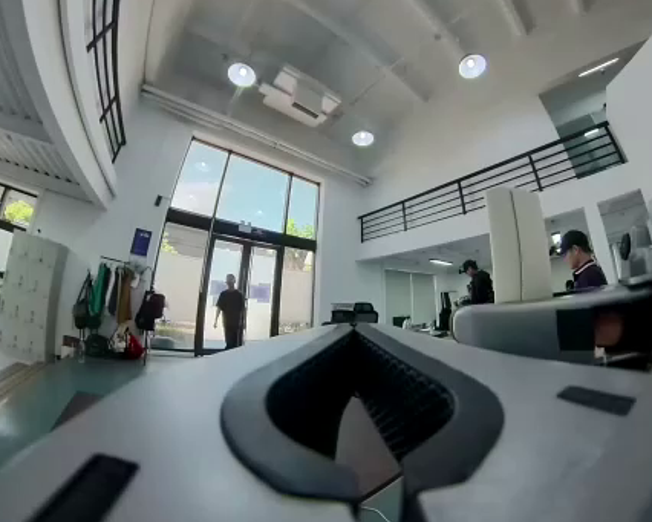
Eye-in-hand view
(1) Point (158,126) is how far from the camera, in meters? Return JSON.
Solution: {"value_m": 3.717}
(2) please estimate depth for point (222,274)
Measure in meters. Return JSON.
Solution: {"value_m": 4.721}
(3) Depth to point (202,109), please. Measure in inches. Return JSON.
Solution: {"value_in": 150.7}
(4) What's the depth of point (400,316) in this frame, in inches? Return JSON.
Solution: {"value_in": 288.1}
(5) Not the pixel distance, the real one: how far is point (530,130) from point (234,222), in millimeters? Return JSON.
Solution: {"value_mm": 6406}
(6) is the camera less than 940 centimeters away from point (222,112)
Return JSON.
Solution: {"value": true}
